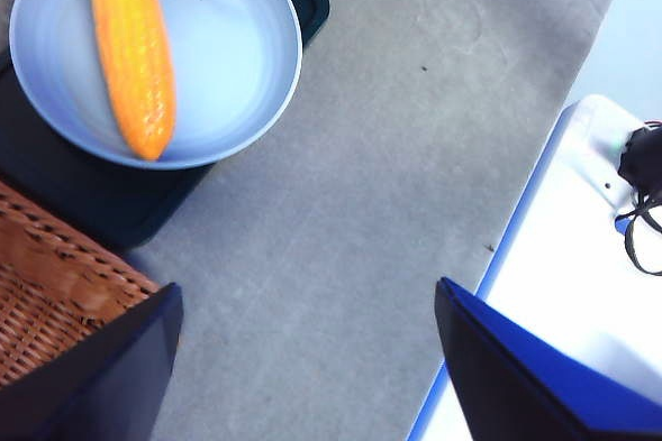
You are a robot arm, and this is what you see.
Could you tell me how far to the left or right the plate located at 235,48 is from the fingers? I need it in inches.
Roughly 2.4 inches left for the plate located at 235,48.
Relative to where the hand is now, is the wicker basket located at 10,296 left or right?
Left.
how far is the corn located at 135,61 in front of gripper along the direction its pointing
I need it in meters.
Looks like 0.251 meters.
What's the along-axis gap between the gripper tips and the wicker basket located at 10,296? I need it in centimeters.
Around 16.9 centimeters forward.
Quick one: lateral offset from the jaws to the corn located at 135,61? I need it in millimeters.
Probably 122 millimeters left.
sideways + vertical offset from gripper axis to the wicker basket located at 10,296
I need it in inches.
To center the wicker basket located at 10,296 on the tool axis, the gripper moves 7.4 inches left and 4.5 inches down.
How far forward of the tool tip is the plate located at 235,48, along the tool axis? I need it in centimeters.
31.4 centimeters ahead.
